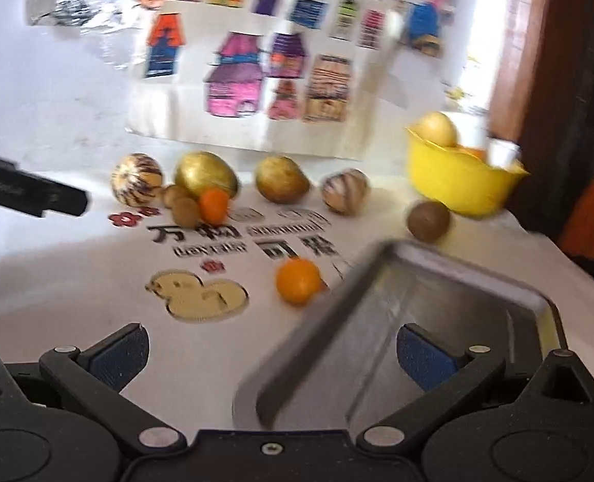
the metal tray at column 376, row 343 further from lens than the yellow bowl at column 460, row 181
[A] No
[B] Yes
A
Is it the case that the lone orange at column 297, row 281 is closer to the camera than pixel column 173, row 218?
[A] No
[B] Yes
B
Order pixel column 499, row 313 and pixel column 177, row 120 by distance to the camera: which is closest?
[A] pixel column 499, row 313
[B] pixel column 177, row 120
A
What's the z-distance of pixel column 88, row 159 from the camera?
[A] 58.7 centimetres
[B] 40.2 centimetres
B
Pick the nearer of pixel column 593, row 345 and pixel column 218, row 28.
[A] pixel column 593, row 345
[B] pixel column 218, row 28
A
